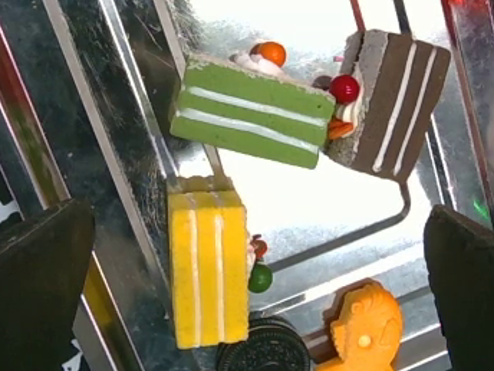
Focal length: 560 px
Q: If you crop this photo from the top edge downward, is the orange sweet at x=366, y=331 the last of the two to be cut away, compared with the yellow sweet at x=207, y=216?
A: Yes.
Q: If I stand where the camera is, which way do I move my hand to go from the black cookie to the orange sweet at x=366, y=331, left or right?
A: Right.
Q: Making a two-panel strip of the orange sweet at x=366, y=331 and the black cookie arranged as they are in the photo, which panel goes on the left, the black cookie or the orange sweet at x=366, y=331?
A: The black cookie.
